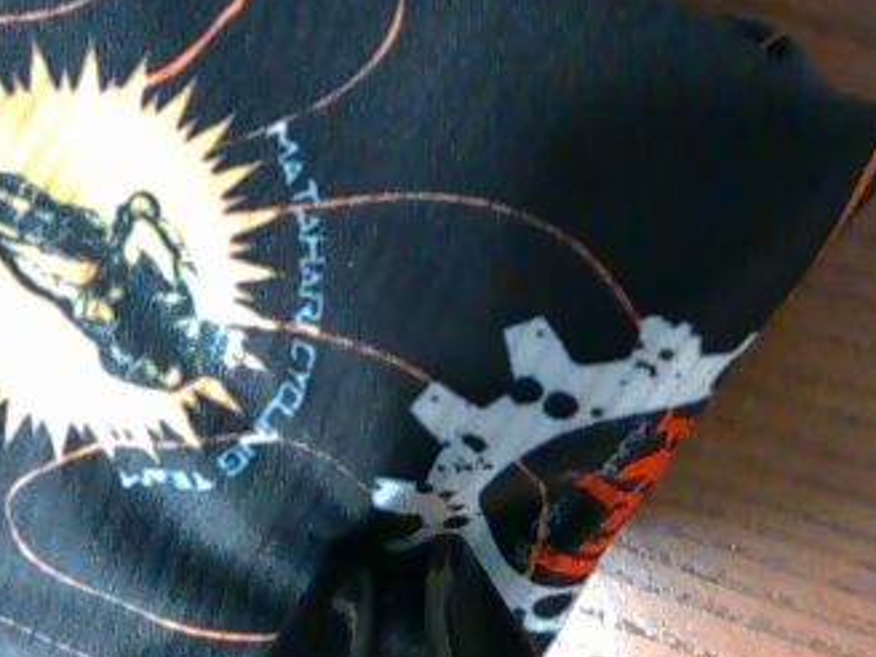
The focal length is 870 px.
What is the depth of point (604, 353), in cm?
8.1
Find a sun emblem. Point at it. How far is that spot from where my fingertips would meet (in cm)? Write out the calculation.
Where the fingertips would meet: at (390, 613), depth ≈ 9.5 cm
Sun emblem: at (84, 223), depth ≈ 8.9 cm
Forward = object depth - fingertip depth = 8.9 - 9.5 = -0.6 cm
Right of the fingertips ≈ -3.2 cm
Down from the fingertips ≈ -4.2 cm
Distance = √(forward² + right² + down²) = √((-0.6)² + (-3.2)² + (-4.2)²) = 5.3 cm
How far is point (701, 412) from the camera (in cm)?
8.3
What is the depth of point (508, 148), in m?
0.078
